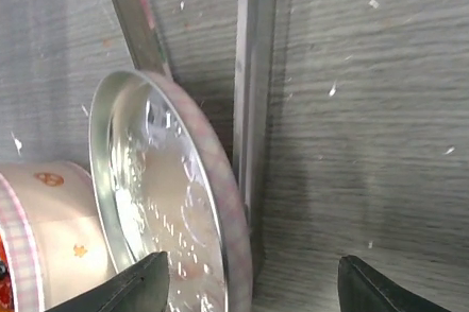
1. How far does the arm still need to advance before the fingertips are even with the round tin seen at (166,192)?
5.4cm
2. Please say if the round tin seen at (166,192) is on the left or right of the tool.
left
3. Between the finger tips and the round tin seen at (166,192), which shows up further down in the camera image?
the finger tips
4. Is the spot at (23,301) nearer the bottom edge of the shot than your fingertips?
yes
